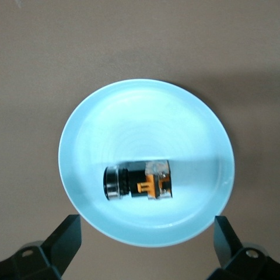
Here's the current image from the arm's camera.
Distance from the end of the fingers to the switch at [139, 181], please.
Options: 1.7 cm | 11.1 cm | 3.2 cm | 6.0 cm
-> 6.0 cm
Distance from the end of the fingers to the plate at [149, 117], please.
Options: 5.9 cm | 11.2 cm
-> 11.2 cm
